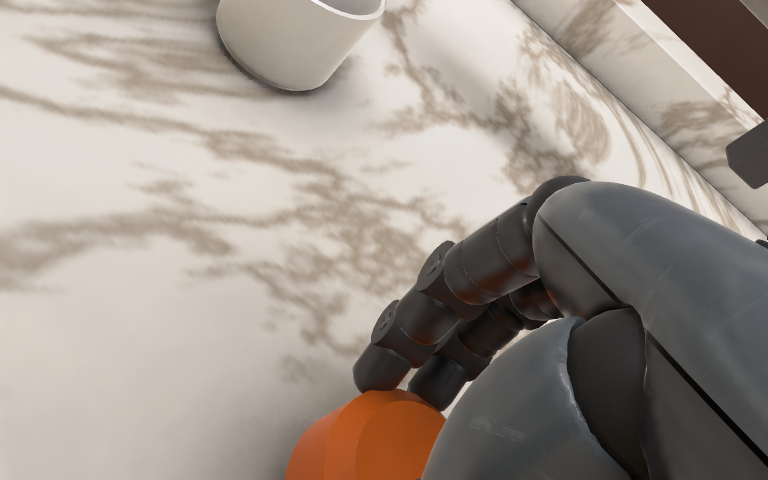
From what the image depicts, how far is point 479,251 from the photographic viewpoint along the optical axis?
0.152m

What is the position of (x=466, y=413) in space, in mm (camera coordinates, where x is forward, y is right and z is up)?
(93, 13, -27)

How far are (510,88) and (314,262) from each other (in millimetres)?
266

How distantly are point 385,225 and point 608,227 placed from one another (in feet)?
0.639

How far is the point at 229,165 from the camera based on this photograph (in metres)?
0.256

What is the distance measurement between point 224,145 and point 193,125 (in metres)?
0.015

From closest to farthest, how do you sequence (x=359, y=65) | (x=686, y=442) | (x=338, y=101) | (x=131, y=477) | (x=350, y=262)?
(x=686, y=442) < (x=131, y=477) < (x=350, y=262) < (x=338, y=101) < (x=359, y=65)

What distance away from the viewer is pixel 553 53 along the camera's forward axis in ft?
1.789

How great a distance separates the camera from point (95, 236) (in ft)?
0.674

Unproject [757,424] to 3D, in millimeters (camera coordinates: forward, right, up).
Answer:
(59, 37, -18)

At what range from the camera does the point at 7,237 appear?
18.9 centimetres

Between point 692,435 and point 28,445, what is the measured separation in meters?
0.166

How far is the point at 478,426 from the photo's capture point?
90 mm

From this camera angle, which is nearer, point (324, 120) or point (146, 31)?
point (146, 31)

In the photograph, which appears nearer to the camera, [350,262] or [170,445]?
[170,445]

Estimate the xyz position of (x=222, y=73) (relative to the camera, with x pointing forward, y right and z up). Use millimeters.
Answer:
(284, -76, 78)

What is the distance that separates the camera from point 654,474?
0.071 meters

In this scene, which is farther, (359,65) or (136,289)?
(359,65)

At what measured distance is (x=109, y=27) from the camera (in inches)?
10.18

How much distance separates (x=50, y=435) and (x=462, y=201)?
233mm

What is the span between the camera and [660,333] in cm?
7.6

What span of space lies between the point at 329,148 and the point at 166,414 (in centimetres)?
15.5

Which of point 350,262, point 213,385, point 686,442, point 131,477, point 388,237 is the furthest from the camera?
point 388,237
